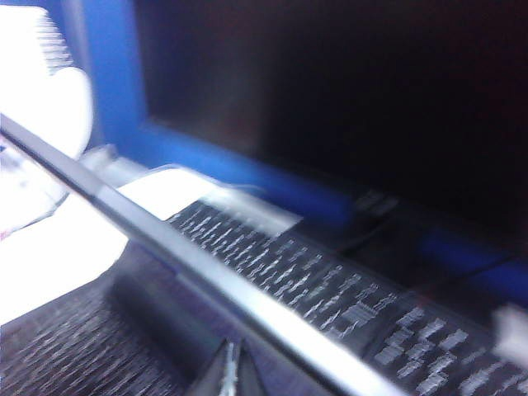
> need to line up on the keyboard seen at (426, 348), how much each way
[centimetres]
14 cm to the right; 20 cm down
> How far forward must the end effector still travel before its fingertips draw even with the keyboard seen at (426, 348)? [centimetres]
15 cm
